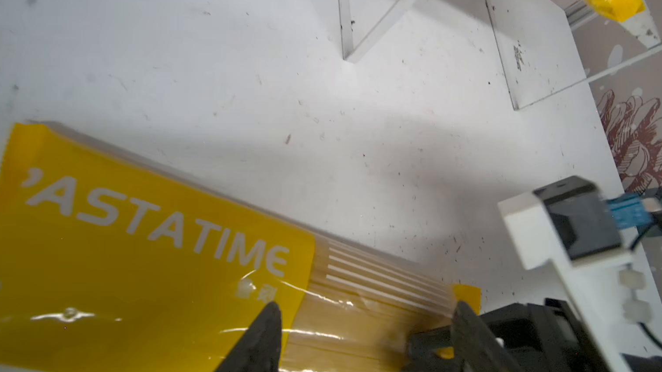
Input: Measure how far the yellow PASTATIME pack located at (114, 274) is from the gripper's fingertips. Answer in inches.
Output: Right now, the yellow PASTATIME pack located at (114, 274) is 4.6 in from the gripper tips.
